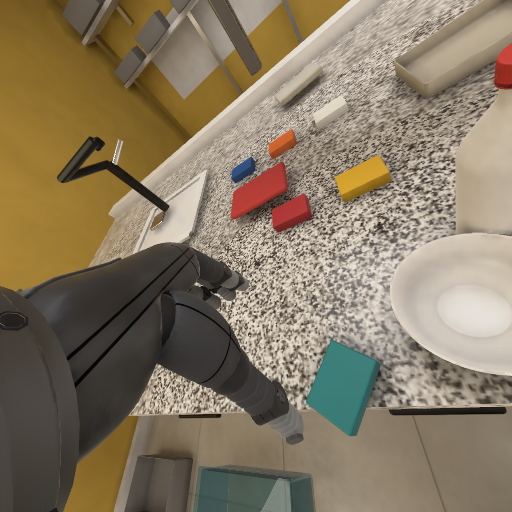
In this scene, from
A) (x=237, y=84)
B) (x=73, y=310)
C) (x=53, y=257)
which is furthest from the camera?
(x=237, y=84)

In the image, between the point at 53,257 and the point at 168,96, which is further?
the point at 168,96

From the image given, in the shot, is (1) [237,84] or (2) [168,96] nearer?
(1) [237,84]

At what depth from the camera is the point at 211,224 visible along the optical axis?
763mm

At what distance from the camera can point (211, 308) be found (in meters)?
0.083

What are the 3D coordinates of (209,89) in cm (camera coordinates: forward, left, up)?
(304.4, 63.2, 226.3)

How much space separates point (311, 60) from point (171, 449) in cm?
231.1

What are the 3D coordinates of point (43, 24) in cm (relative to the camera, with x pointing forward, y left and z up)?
(212.7, 201.8, 219.8)

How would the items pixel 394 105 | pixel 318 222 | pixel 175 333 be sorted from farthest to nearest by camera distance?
pixel 394 105, pixel 318 222, pixel 175 333

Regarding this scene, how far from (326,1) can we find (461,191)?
348.2 centimetres

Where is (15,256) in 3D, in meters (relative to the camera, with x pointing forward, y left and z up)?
(1.397, 1.500, -0.003)

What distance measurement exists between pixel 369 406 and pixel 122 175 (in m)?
1.034

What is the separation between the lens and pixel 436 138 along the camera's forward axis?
0.413 m

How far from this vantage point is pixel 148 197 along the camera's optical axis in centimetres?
96.4

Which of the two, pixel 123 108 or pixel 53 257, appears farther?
pixel 123 108

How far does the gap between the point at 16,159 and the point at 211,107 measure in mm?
2427

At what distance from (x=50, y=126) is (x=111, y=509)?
9.104 feet

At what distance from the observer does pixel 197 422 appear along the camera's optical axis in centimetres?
144.6

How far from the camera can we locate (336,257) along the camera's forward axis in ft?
1.344

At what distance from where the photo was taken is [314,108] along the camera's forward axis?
750mm

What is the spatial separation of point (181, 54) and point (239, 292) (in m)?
3.521

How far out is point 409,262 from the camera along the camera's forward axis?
286 millimetres

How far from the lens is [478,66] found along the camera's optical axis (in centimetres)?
42.7
